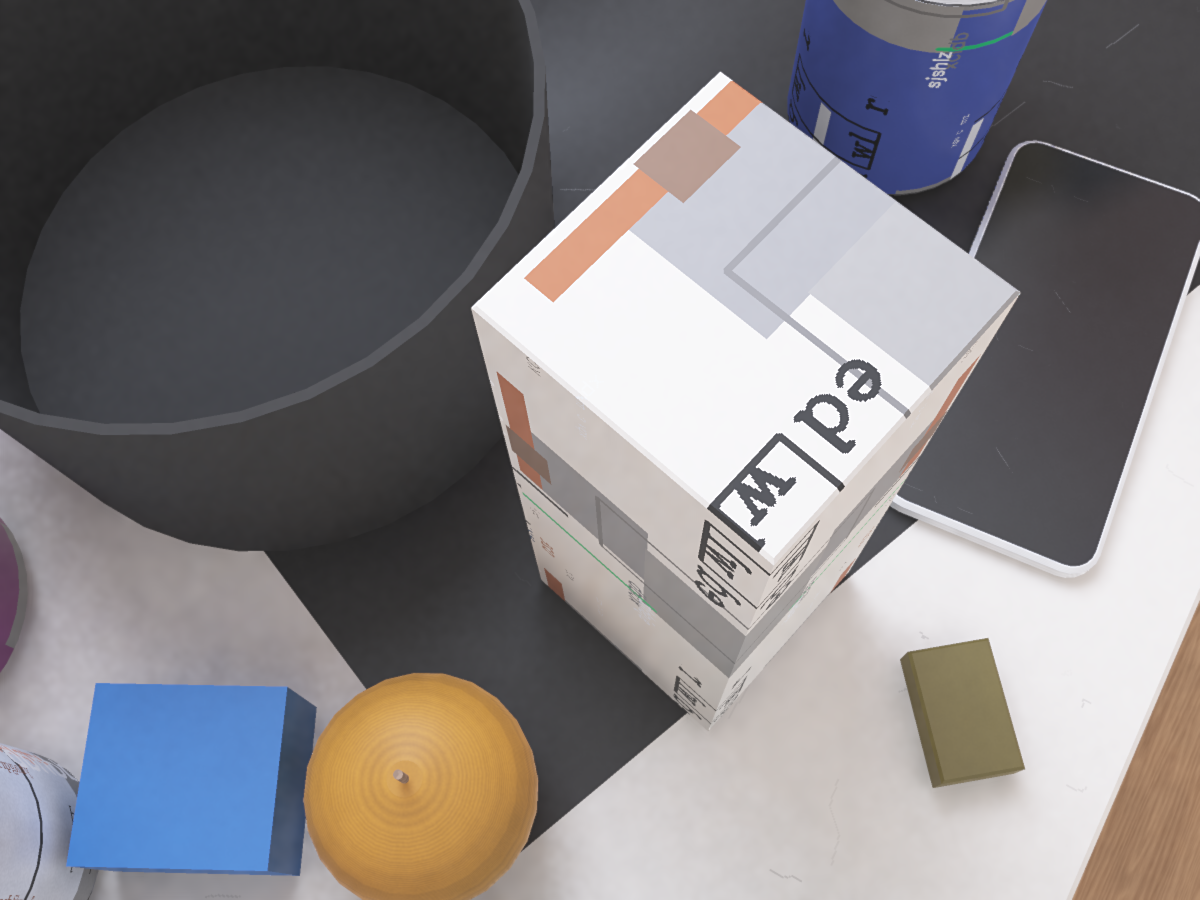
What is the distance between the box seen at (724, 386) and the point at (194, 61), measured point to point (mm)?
328
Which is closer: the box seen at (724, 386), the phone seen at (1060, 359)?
box
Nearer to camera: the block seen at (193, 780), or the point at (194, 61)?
block seen at (193, 780)
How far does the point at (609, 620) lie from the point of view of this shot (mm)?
379
